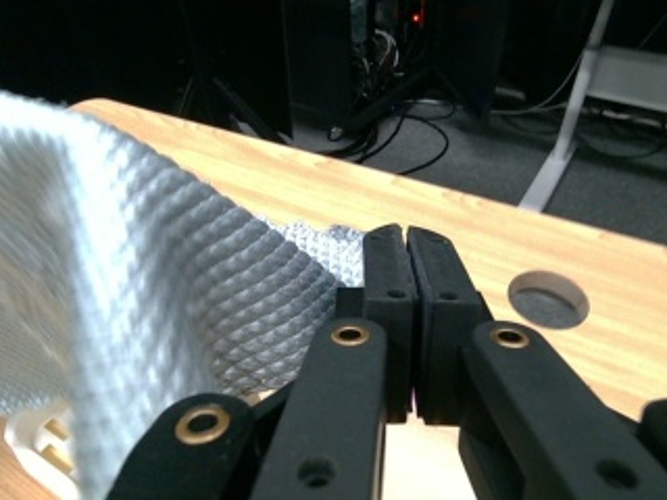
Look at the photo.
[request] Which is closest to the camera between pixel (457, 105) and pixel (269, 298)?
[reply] pixel (269, 298)
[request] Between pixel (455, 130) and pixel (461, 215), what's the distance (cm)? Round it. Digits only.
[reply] 141
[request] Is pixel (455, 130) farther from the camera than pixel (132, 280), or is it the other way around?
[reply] pixel (455, 130)
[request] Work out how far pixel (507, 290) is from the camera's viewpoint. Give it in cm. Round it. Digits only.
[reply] 28
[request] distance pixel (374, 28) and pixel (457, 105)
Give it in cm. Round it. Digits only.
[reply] 46
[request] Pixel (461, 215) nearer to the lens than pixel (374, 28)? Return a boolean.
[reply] true
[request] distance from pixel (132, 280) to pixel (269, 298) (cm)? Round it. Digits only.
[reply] 3
